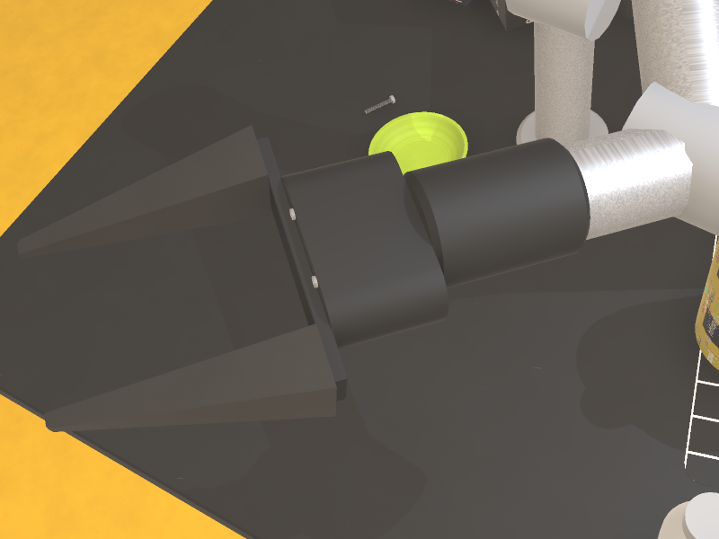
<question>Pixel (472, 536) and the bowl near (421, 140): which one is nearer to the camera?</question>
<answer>pixel (472, 536)</answer>
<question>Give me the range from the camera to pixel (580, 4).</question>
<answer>59.8 cm</answer>
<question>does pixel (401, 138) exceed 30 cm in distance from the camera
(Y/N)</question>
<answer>Y</answer>
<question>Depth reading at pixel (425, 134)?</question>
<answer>81.9 cm</answer>
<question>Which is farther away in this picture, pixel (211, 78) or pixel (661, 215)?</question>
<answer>pixel (211, 78)</answer>
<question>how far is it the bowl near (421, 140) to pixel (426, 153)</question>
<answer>1.6 cm</answer>
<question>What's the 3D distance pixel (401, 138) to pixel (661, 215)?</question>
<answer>43.9 cm</answer>
